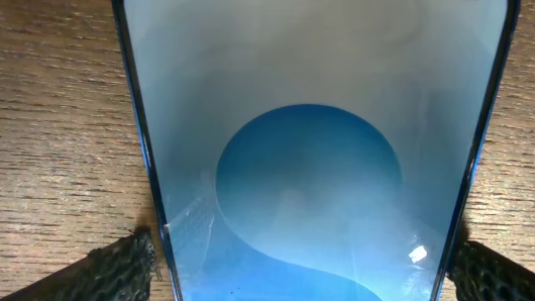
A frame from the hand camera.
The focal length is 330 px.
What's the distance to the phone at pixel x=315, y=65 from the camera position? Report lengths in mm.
Depth: 71 millimeters.
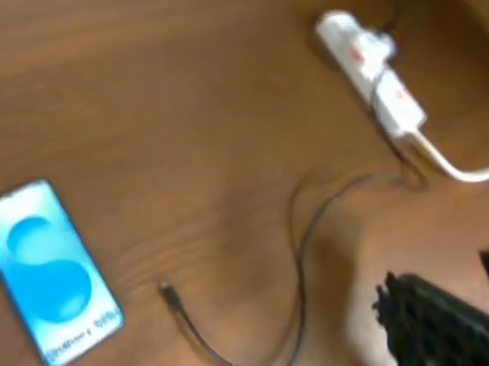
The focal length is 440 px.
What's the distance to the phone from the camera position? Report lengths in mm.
Depth: 389 millimeters.
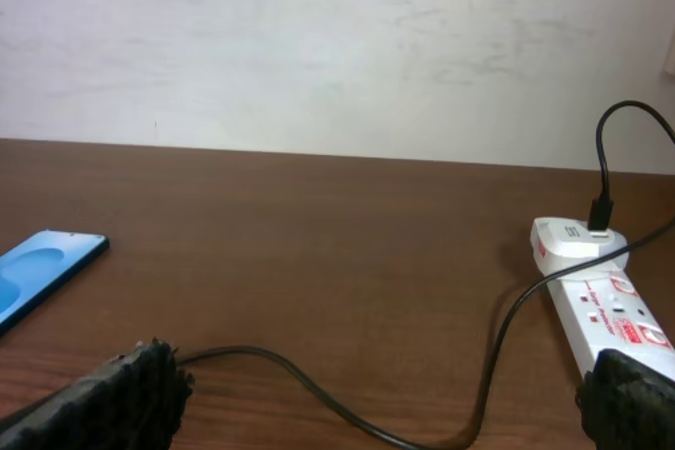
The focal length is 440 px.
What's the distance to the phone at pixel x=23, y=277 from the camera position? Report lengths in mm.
Depth: 361 millimeters.
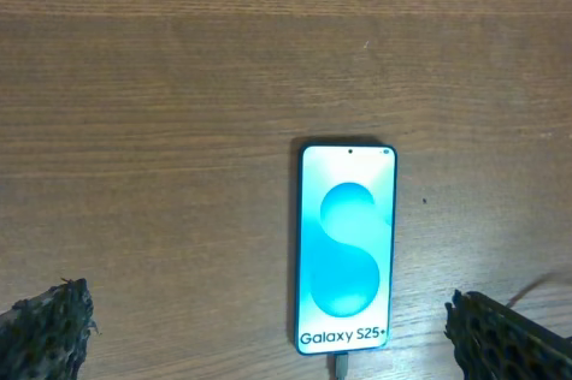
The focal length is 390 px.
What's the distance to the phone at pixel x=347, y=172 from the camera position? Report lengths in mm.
Depth: 288 millimeters.
